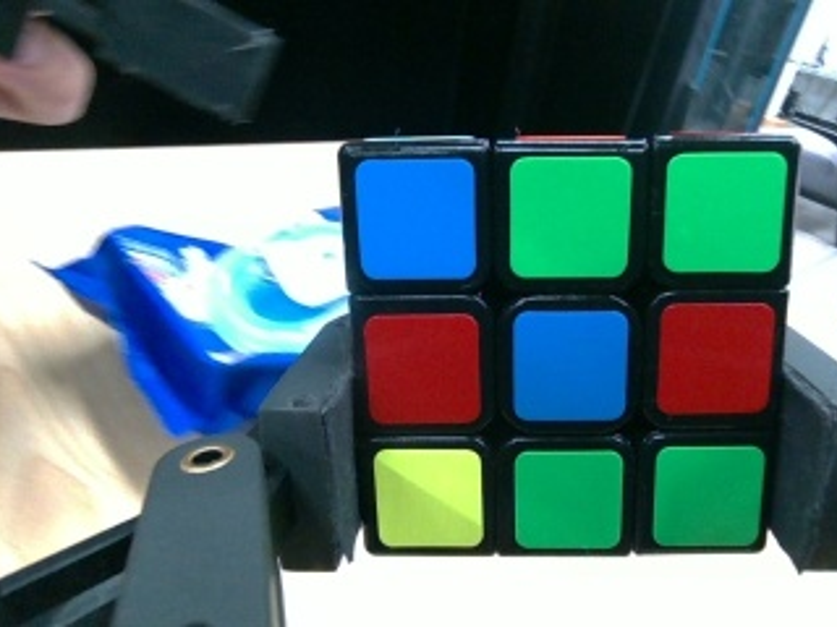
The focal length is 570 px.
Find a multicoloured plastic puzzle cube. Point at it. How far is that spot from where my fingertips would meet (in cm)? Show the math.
Where the fingertips would meet: at (547, 346), depth ~ 11.2 cm
Multicoloured plastic puzzle cube: at (568, 265), depth ~ 7.6 cm
Ahead = object depth - fingertip depth = 7.6 - 11.2 = -3.6 cm
Right of the fingertips ~ 0.0 cm
Down from the fingertips ~ -1.3 cm
Total distance = sqrt(ahead**2 + right**2 + down**2) = sqrt((-3.6)**2 + 0.0**2 + (-1.3)**2) = 3.8 cm
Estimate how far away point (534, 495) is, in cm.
8.2
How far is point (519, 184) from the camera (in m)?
0.074
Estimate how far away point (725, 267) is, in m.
0.076
